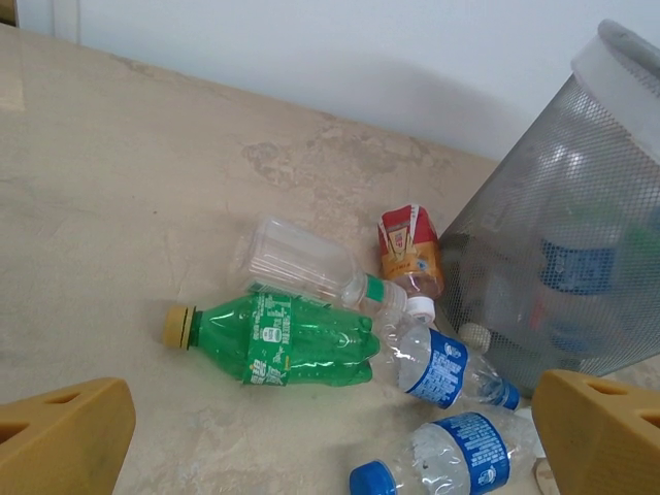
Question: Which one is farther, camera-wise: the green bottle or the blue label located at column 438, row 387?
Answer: The blue label

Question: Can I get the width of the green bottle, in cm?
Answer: 6.7cm

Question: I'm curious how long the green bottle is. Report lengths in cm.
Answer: 15.9cm

